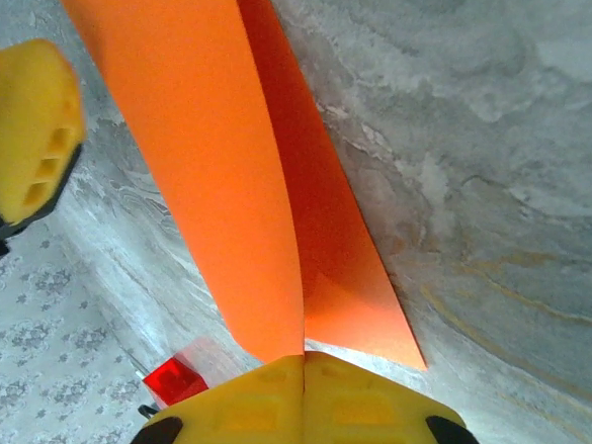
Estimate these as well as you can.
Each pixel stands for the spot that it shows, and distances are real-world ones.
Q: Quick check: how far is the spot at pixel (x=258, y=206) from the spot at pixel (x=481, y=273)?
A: 6.4cm
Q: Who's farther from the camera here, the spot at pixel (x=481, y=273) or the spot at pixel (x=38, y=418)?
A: the spot at pixel (x=38, y=418)
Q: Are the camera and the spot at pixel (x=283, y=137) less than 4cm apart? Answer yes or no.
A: no
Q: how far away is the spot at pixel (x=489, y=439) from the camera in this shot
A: 9.6cm
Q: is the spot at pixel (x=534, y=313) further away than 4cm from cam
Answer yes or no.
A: yes
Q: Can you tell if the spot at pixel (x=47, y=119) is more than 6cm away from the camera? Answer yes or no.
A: yes
